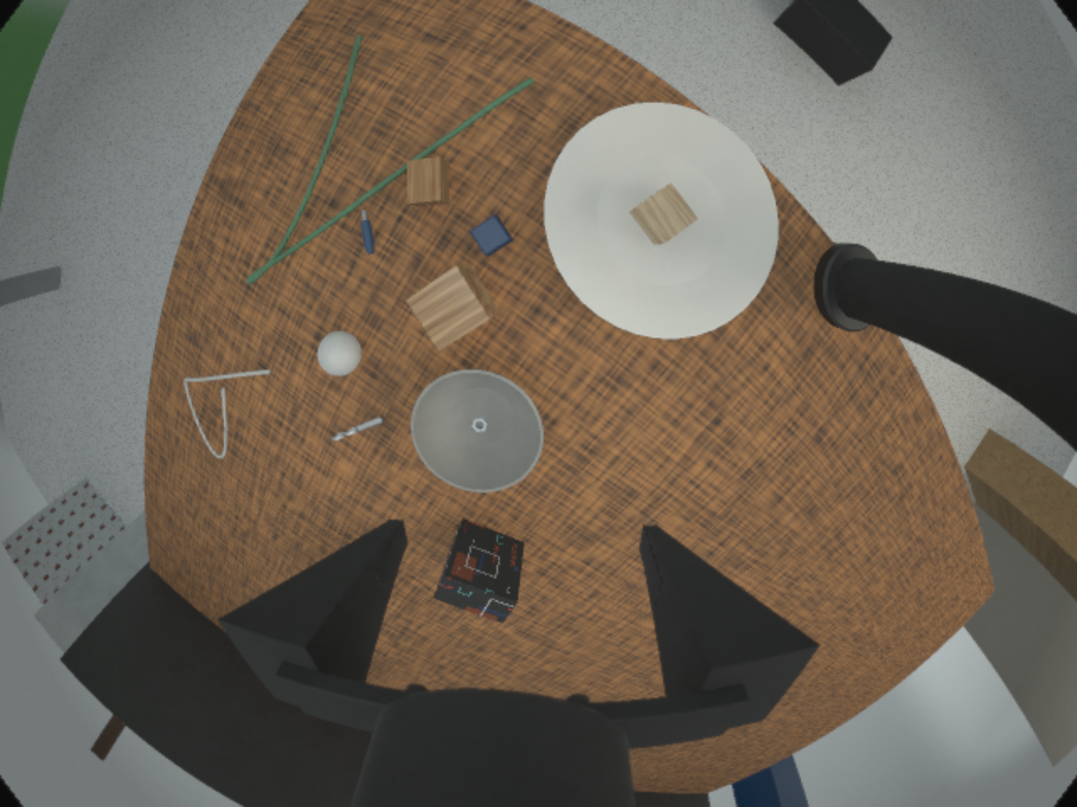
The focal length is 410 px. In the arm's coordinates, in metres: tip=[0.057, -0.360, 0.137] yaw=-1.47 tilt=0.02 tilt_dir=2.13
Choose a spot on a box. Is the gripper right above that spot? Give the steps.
Box: pixel (482, 572)
Where the gripper would land: (542, 370)
Offset right in the picture: about -0.056 m
Offset up in the picture: about -0.183 m
Picture right, in the arm's axes = (cos(yaw), sin(yaw)) = (cos(-1.47), sin(-1.47)) = (0.101, -0.995)
Picture up, in the arm's axes = (-sin(yaw), cos(yaw)) = (0.995, 0.101)
Move = offset right * picture right + offset up * picture up = -0.056 * (0.101, -0.995) + (-0.183) * (0.995, 0.101) = (-0.188, 0.037) m
Target = tip + move = (0.057, -0.360) + (-0.188, 0.037) = (-0.131, -0.323) m
Distance to move = sqrt((-0.188)^2 + 0.037^2) = 0.192 m
Lined up (within 0.02 m)? 0.192 >= 0.02, so no
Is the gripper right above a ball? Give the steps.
Ball: pixel (339, 353)
Where the gripper would land: (542, 370)
Offset right in the picture: about -0.180 m
Offset up in the picture: about 0.027 m
Picture right, in the arm's axes = (cos(yaw), sin(yaw)) = (cos(-1.47), sin(-1.47)) = (0.101, -0.995)
Picture up, in the arm's axes = (-sin(yaw), cos(yaw)) = (0.995, 0.101)
Move = offset right * picture right + offset up * picture up = -0.180 * (0.101, -0.995) + 0.027 * (0.995, 0.101) = (0.009, 0.182) m
Target = tip + move = (0.057, -0.360) + (0.009, 0.182) = (0.066, -0.178) m
Distance to move = sqrt(0.009^2 + 0.182^2) = 0.182 m
Lined up (within 0.02 m)? 0.182 >= 0.02, so no
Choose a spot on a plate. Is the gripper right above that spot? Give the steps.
Plate: pixel (621, 249)
Where the gripper would land: (542, 370)
Offset right in the picture: about 0.067 m
Offset up in the picture: about 0.111 m
Picture right, in the arm's axes = (cos(yaw), sin(yaw)) = (cos(-1.47), sin(-1.47)) = (0.101, -0.995)
Picture up, in the arm's axes = (-sin(yaw), cos(yaw)) = (0.995, 0.101)
Move = offset right * picture right + offset up * picture up = 0.067 * (0.101, -0.995) + 0.111 * (0.995, 0.101) = (0.117, -0.055) m
Target = tip + move = (0.057, -0.360) + (0.117, -0.055) = (0.174, -0.415) m
Distance to move = sqrt(0.117^2 + (-0.055)^2) = 0.129 m
Lined up (within 0.02 m)? 0.129 >= 0.02, so no
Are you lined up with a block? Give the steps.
Block: pixel (453, 305)
Where the gripper would land: (542, 370)
Offset right in the picture: about -0.067 m
Offset up in the picture: about 0.067 m
Picture right, in the arm's axes = (cos(yaw), sin(yaw)) = (cos(-1.47), sin(-1.47)) = (0.101, -0.995)
Picture up, in the arm's axes = (-sin(yaw), cos(yaw)) = (0.995, 0.101)
Move = offset right * picture right + offset up * picture up = -0.067 * (0.101, -0.995) + 0.067 * (0.995, 0.101) = (0.060, 0.073) m
Target = tip + move = (0.057, -0.360) + (0.060, 0.073) = (0.117, -0.287) m
Distance to move = sqrt(0.060^2 + 0.073^2) = 0.094 m
Lined up (within 0.02 m)? 0.094 >= 0.02, so no
